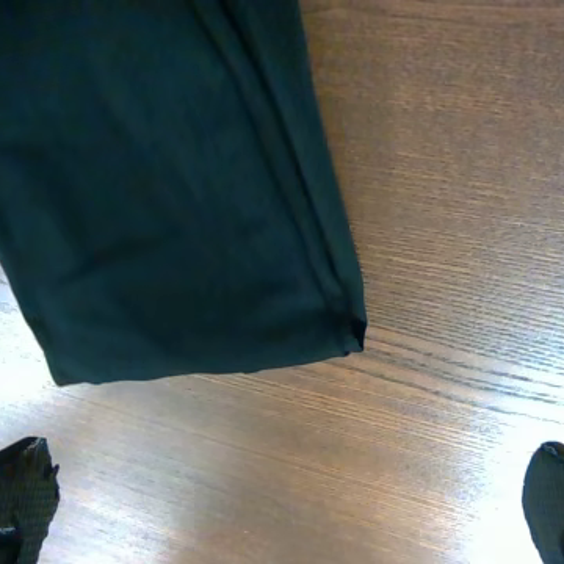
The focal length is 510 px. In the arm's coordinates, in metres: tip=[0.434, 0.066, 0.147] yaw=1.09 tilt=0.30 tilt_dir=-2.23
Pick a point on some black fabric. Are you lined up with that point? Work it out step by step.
Black fabric: at (115, 116)
Where the gripper would land: (390, 238)
Gap right in the image ≈ -0.135 m
Gap up in the image ≈ 0.050 m
Image right, in the arm's axes = (cos(yaw), sin(yaw)) = (cos(1.09), sin(1.09)) = (0.462, 0.887)
Image up, in the arm's axes = (-sin(yaw), cos(yaw)) = (-0.887, 0.462)
Move = gap right · image right + gap up · image up = -0.135 · (0.462, 0.887) + 0.050 · (-0.887, 0.462) = (-0.107, -0.097) m
Target = tip + move = (0.434, 0.066) + (-0.107, -0.097) = (0.327, -0.031) m
Distance to move = √((-0.107)² + (-0.097)²) = 0.144 m
Lined up (within 0.02 m)? 0.144 ≥ 0.02, so no
